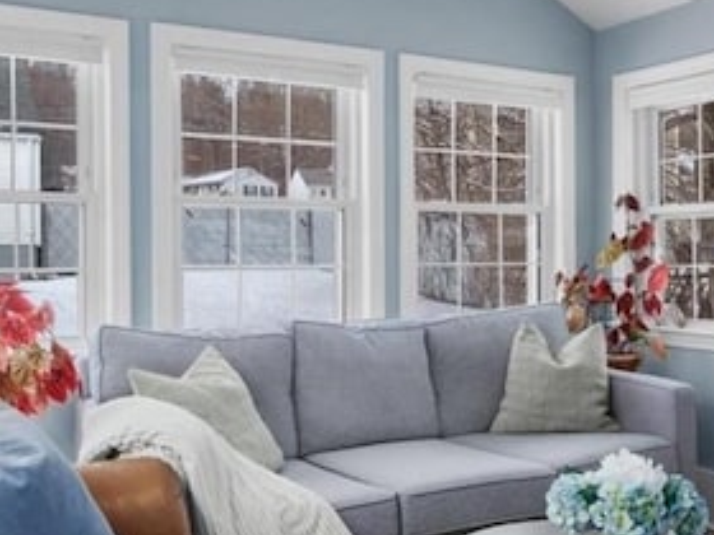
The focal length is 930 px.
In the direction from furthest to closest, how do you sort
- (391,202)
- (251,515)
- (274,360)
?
(391,202), (274,360), (251,515)

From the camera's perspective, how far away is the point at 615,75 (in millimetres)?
4621

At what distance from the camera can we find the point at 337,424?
347 centimetres

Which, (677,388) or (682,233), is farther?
(682,233)

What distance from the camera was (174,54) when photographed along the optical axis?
12.0 ft

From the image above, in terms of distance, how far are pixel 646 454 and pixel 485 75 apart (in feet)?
6.31

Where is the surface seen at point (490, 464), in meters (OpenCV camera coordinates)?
(0.45, 0.67, 3.20)

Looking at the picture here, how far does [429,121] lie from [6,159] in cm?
193

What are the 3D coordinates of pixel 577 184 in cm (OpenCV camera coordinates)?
(111, -42, 472)

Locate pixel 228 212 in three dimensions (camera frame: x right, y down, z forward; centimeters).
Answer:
(-54, -23, 390)

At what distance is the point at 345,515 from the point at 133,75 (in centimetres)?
187

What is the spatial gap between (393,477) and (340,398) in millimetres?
532

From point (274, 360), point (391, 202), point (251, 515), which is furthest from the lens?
point (391, 202)

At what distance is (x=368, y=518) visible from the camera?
2858 millimetres

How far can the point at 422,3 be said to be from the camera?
14.0 ft

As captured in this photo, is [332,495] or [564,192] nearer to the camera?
[332,495]

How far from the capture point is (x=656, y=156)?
4553 millimetres

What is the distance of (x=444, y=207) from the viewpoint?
4.44m

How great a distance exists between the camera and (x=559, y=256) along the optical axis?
15.5ft

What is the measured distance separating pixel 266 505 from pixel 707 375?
2.37m

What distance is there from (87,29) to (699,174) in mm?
2767

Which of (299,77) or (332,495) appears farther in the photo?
(299,77)

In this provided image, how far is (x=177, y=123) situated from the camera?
3706 millimetres
